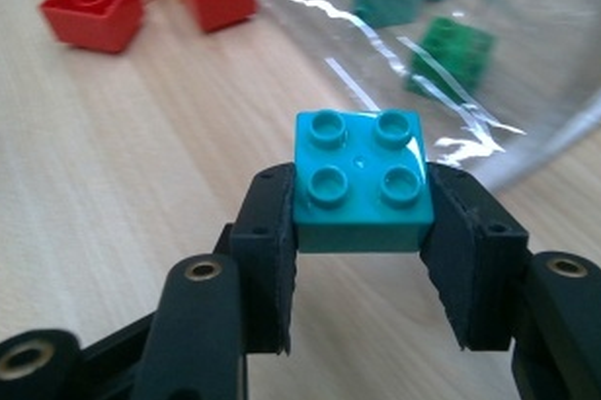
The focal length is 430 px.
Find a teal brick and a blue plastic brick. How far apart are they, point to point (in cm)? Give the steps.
Teal brick: at (459, 45), depth ≈ 18.9 cm
Blue plastic brick: at (361, 190), depth ≈ 9.1 cm
Gap in the image plane ≈ 7.9 cm
Depth gap = 18.9 − 9.1 = 9.8 cm
Total distance = √(gap in the image plane² + depth gap²) = √(7.9² + 9.8²) = 12.6 cm
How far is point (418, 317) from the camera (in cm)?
14.1
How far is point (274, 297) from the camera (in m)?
0.070
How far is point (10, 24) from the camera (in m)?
0.213
